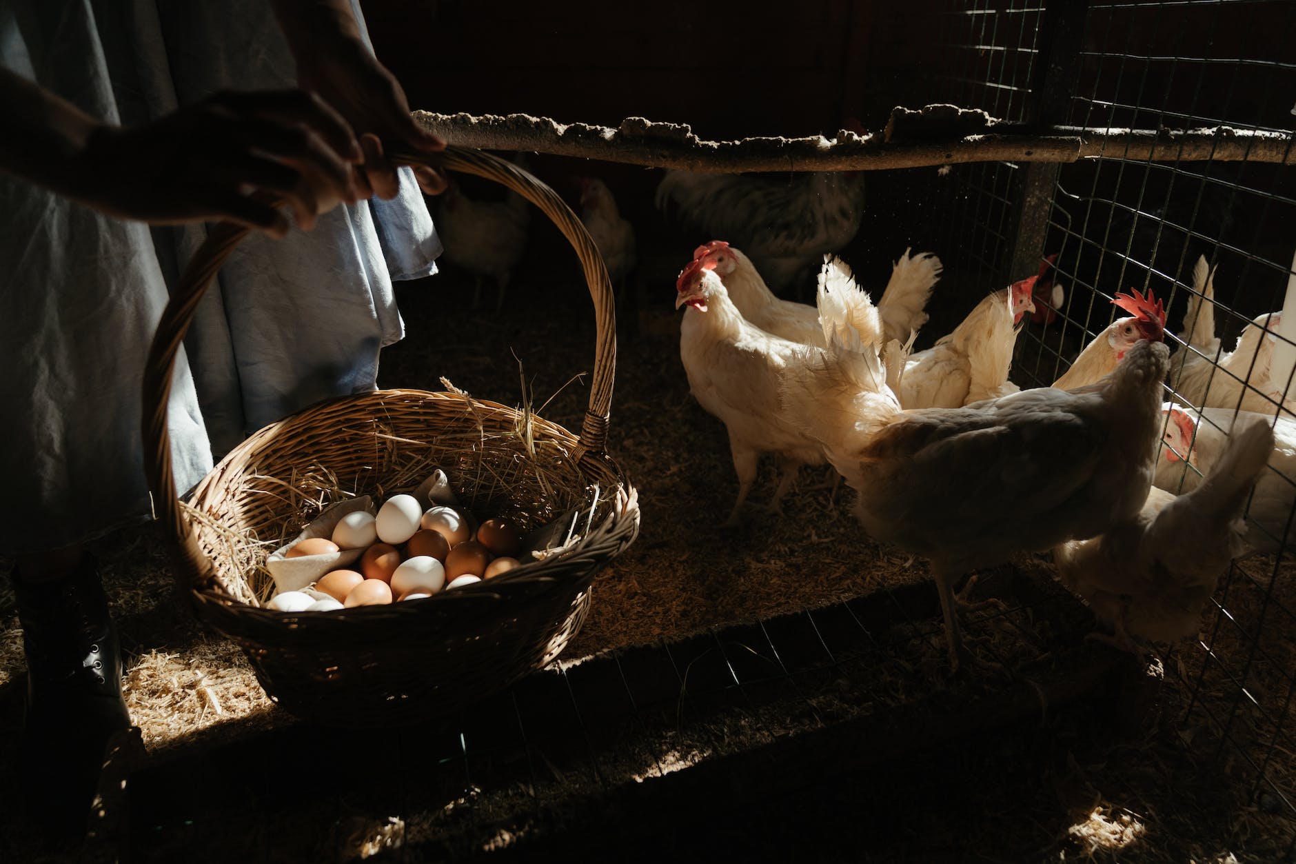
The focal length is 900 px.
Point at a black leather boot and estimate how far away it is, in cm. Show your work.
Position in the image: (66, 693)
Endpoints: (66, 838), (82, 558)
Apparent span = sqrt((82 - 66)**2 + (838 - 558)**2) = 280 px
Actual span ~ 26.6 cm
Depth = focal length * actual span / apparent span = 900 * 26.6 / 280 = 85.5 cm
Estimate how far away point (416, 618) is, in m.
0.66
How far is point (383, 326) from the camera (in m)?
1.02
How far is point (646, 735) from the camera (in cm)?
83.4
